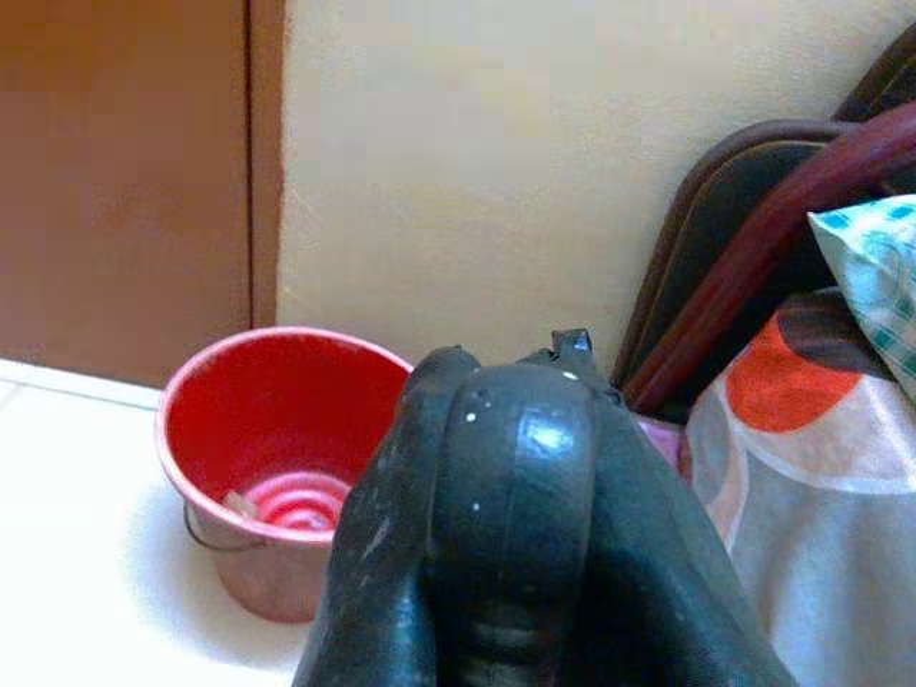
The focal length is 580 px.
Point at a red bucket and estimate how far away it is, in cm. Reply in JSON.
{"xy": [284, 478], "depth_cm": 76.4}
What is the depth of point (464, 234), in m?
0.668
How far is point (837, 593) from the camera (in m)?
0.380
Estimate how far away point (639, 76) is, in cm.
53.8
